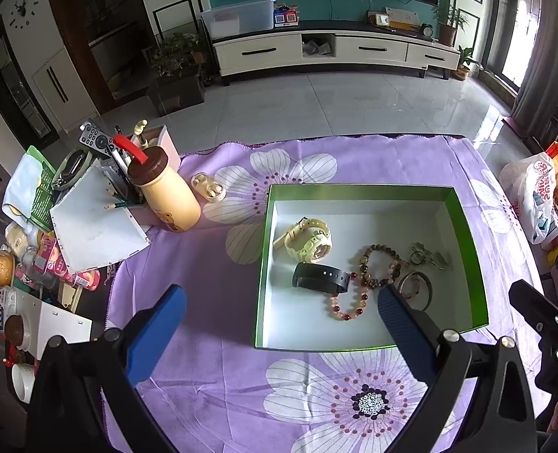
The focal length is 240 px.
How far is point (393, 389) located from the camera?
22.2 centimetres

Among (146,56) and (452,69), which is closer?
(452,69)

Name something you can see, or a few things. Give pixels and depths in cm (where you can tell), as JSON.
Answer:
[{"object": "black band", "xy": [321, 277]}, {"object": "cream watch", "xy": [308, 240], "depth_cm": 30.1}, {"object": "small earbud case", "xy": [209, 185], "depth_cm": 39.8}, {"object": "red bead bracelet", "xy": [348, 307]}, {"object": "pen holder", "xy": [128, 175]}, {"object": "brown bead bracelet", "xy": [381, 263]}]

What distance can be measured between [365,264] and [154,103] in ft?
5.563

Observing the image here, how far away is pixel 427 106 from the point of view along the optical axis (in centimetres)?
123.6

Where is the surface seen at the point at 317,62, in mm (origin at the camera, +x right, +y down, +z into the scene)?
(281, -1187, 1393)

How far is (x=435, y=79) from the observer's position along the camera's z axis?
1463 millimetres

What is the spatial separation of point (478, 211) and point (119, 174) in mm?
660

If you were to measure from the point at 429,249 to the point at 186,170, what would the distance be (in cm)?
46.9

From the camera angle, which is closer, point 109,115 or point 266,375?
point 266,375

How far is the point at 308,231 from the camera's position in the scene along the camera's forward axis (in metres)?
0.320

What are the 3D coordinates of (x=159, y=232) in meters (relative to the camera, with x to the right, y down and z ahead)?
(-0.210, 0.012, 0.377)

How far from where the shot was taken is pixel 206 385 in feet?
0.815

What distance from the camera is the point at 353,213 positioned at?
1.158ft

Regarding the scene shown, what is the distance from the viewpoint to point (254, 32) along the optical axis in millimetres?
1175

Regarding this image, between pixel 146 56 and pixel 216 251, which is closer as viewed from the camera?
pixel 216 251

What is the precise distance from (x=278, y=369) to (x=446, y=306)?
248 mm

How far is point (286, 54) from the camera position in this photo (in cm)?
132.2
